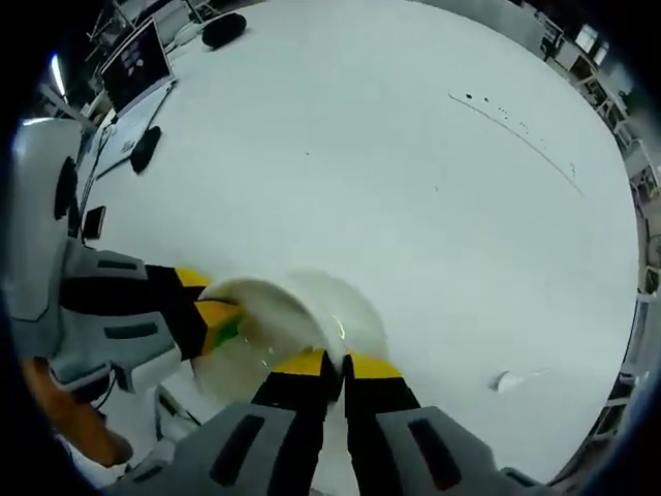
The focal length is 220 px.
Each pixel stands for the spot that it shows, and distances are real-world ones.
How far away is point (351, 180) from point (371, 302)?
12.5 cm

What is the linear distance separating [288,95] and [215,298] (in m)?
0.29

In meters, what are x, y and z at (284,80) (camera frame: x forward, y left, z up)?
(0.264, 0.080, 0.273)

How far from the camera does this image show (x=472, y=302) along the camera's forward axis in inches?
7.27

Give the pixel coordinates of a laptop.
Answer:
(134, 72)

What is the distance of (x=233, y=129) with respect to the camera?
25.5cm

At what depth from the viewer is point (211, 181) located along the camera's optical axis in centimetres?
24.4

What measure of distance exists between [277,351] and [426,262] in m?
0.15

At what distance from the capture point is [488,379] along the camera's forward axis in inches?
6.53

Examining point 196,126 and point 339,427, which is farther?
point 196,126

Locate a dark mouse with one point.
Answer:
[145, 148]

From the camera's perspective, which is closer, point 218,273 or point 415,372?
point 415,372

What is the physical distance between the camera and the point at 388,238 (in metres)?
0.21

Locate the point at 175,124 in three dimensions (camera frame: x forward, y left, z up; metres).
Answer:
(0.288, 0.314, 0.248)

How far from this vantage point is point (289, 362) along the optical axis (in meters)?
0.09

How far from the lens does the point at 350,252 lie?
0.21 m

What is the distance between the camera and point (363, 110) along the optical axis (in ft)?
0.77

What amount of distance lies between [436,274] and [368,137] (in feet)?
0.55
